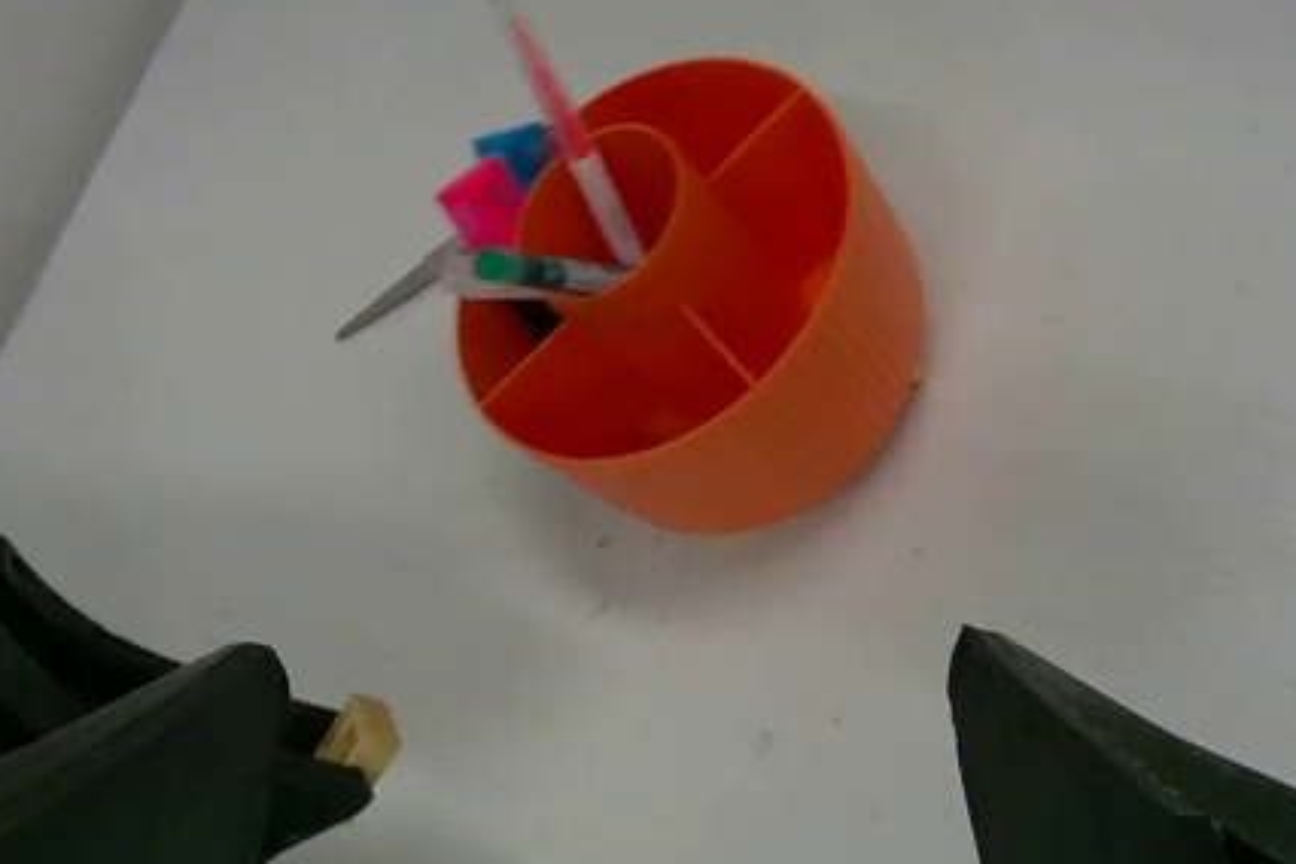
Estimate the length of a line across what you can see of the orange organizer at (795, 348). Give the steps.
Physical size ≈ 13.9 cm
Edge pixels: (594, 492), (835, 119)
Size in the image = √((835 − 594)² + (492 − 119)²) = 444 px
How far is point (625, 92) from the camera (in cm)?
41.8
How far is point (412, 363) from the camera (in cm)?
56.9
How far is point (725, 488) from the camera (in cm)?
37.8
